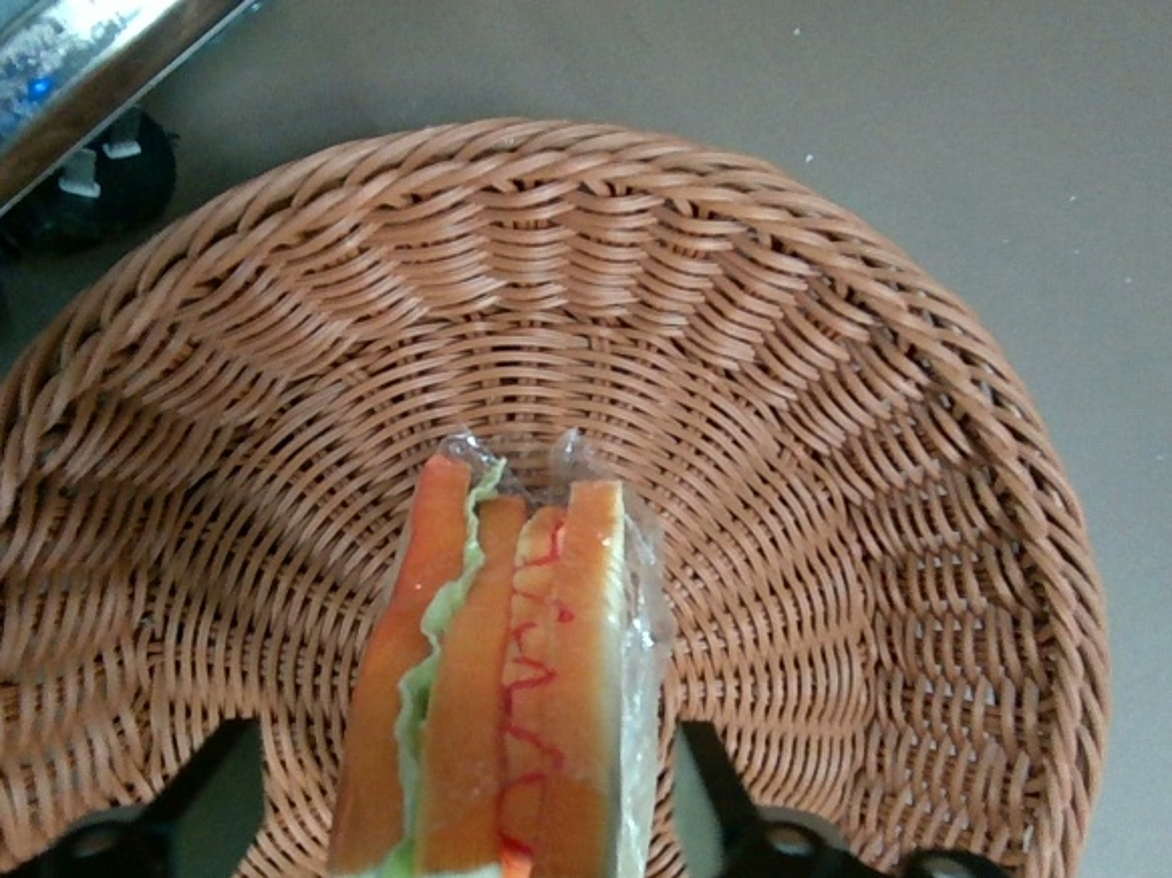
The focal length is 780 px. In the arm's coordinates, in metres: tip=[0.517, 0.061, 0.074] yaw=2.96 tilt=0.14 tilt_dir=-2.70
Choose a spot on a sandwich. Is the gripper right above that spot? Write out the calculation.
Sandwich: at (498, 705)
Where the gripper would land: (475, 743)
Offset right in the image ≈ 0.004 m
Offset up in the image ≈ 0.019 m
Image right, in the arm's axes = (cos(yaw), sin(yaw)) = (cos(2.96), sin(2.96)) = (-0.984, 0.181)
Image up, in the arm's axes = (-sin(yaw), cos(yaw)) = (-0.181, -0.984)
Move = offset right × image right + offset up × image up = 0.004 × (-0.984, 0.181) + 0.019 × (-0.181, -0.984) = (-0.007, -0.018) m
Target = tip + move = (0.517, 0.061) + (-0.007, -0.018) = (0.510, 0.043) m
Length of the move = √((-0.007)² + (-0.018)²) = 0.019 m
Lined up (within 0.02 m)? 0.019 < 0.02, so yes
